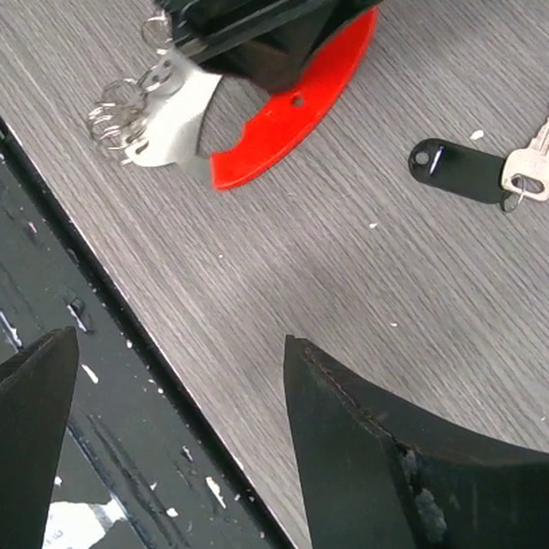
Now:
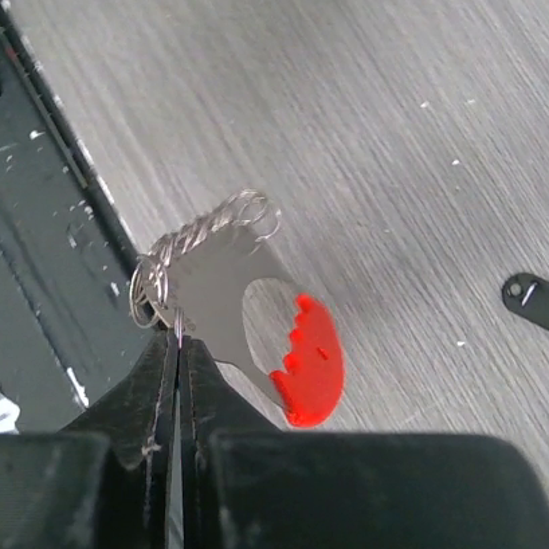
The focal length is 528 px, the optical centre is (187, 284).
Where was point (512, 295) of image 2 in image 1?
[418, 165]
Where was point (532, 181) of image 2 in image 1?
[424, 42]
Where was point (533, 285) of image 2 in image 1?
[440, 150]
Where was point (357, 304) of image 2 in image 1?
[262, 201]
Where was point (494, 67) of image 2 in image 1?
out of view
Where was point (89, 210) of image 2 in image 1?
[1, 156]
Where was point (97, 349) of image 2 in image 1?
[23, 289]
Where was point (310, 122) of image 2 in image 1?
hidden
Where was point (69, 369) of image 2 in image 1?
[0, 313]
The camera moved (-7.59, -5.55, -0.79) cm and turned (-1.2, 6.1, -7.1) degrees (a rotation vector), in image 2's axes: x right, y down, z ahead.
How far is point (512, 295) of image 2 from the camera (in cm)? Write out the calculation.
In image 1: (418, 165)
Lens distortion: small
Corrected for the turn = (418, 165) rotated by (1.2, -6.1, 7.1) degrees = (368, 183)
Parallax in x = 368 - 512 = -144 px
Pixels from centre = 368 - 187 = 181 px
Depth = (focal length * move right - pixels from centre * move ahead) / parallax = (528 * (-7.59) - 181 * (-0.79)) / (-144) = (-4007.52 - (-142.99)) / (-144) = -3864.53 / (-144) = 26.8 cm
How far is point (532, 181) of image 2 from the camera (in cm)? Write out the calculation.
In image 1: (424, 42)
Lens distortion: small
Corrected for the turn = (424, 42) rotated by (1.2, -6.1, 7.1) degrees = (388, 66)
Parallax in x = 388 - 532 = -144 px
Pixels from centre = 388 - 187 = 201 px
Depth = (focal length * move right - pixels from centre * move ahead) / parallax = (528 * (-7.59) - 201 * (-0.79)) / (-144) = (-4007.52 - (-158.79)) / (-144) = -3848.73 / (-144) = 26.7 cm
